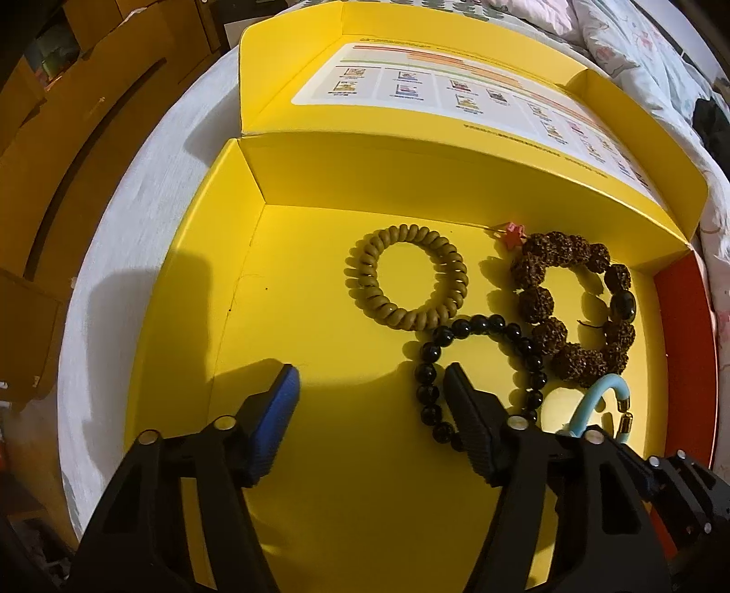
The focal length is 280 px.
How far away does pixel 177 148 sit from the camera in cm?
16.8

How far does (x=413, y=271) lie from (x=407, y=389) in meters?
0.059

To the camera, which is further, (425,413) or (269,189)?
(269,189)

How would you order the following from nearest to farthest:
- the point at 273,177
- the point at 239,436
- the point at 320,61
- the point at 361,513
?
the point at 239,436 < the point at 361,513 < the point at 273,177 < the point at 320,61

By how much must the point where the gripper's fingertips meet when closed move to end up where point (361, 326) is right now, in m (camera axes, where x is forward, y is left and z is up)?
(0.002, 0.002, 0.021)

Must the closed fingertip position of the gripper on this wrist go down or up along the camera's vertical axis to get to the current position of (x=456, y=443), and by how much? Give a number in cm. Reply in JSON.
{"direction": "down", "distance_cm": 2.9}

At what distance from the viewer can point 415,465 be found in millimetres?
108

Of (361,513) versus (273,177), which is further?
(273,177)

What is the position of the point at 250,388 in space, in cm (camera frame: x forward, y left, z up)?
(12.1, 5.5, -4.3)

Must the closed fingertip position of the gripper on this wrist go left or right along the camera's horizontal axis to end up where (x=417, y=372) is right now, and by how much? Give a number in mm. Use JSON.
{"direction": "right", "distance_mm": 23}

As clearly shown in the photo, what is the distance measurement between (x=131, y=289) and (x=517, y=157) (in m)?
0.226

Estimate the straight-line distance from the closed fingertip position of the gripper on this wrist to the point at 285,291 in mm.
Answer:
56

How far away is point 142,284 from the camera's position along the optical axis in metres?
0.129

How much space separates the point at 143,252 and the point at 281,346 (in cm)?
11.4

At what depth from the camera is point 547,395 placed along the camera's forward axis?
11.7 centimetres

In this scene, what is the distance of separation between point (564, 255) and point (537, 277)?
3.0cm

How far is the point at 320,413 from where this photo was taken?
11.8 centimetres

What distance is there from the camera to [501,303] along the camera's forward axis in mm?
136

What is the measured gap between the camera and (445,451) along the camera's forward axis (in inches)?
4.33

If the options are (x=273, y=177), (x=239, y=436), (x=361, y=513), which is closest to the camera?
(x=239, y=436)

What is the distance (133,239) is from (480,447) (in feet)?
0.735

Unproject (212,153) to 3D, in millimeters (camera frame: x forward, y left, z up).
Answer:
(157, 108, 101)

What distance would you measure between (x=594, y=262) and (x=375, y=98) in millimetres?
162

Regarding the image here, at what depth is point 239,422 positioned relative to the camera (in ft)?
0.252

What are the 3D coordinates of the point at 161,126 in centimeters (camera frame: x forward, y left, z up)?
(19.5, 21.5, 17.9)

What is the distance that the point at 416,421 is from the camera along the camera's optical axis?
116 mm

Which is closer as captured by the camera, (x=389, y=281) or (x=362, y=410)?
(x=362, y=410)
